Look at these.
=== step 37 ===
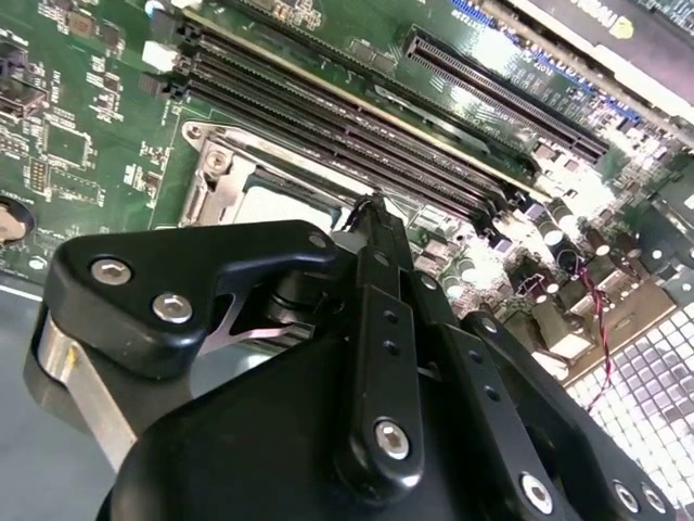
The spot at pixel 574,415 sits 9.6 centimeters from the camera.
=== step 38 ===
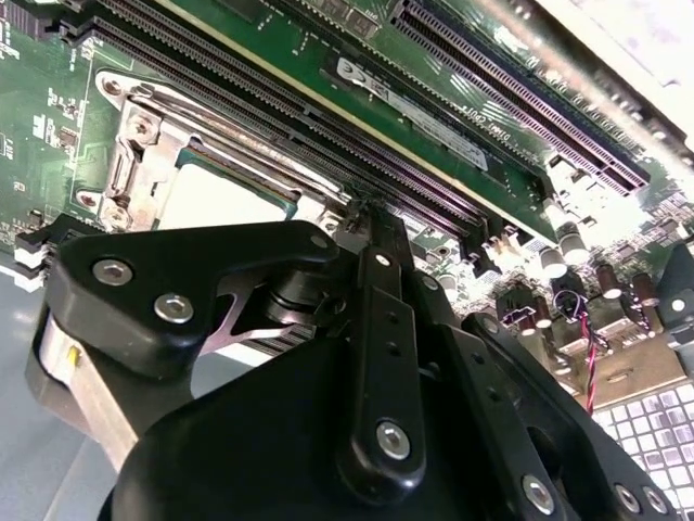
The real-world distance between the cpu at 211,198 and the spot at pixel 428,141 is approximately 8.1 centimeters.
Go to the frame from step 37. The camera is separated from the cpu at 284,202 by 18.2 centimeters.
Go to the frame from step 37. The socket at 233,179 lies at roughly 17.7 centimeters from the camera.
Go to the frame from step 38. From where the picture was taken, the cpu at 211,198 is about 15.0 centimeters away.
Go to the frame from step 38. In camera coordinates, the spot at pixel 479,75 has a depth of 10.7 centimeters.
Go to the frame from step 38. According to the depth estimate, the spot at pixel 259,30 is 9.3 centimeters from the camera.
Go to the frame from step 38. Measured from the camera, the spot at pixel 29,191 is 16.9 centimeters away.
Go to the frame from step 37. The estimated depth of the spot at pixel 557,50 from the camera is 8.7 centimeters.
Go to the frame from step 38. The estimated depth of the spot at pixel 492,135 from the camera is 13.1 centimeters.
